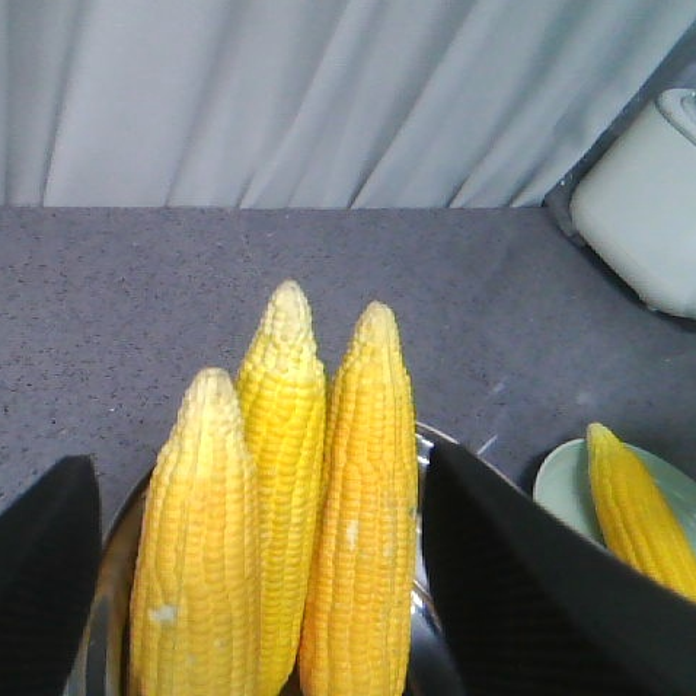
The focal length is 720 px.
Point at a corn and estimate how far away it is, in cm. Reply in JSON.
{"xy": [197, 575], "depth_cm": 25.6}
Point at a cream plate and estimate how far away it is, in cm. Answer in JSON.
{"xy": [562, 485], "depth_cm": 54.6}
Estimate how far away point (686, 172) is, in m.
0.701
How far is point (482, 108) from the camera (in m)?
0.713
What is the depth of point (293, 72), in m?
0.585
